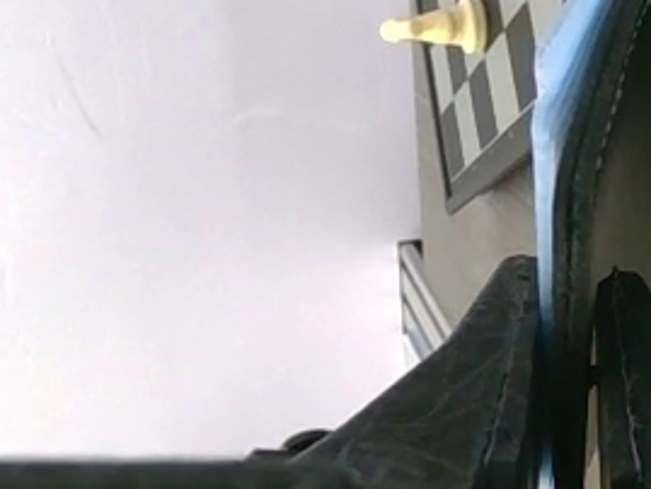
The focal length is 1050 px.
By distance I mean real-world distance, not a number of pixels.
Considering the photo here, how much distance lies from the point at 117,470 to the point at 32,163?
2.519ft

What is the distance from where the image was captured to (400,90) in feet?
2.593

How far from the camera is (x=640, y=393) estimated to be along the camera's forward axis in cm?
9.3

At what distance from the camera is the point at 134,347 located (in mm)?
839

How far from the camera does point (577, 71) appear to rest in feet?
0.370

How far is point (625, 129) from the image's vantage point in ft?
0.392

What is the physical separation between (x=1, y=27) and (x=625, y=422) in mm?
714

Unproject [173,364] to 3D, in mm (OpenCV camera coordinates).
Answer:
(-107, 89, 849)

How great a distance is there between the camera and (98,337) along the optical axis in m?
0.833

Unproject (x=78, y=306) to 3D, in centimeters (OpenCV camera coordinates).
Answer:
(-16.9, 4.3, 82.2)

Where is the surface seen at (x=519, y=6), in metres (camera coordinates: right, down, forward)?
(0.072, -0.089, 0.385)

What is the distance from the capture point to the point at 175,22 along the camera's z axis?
755 mm

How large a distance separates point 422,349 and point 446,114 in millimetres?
315

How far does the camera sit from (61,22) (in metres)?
0.747

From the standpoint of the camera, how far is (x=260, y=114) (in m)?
0.785

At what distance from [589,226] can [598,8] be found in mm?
26
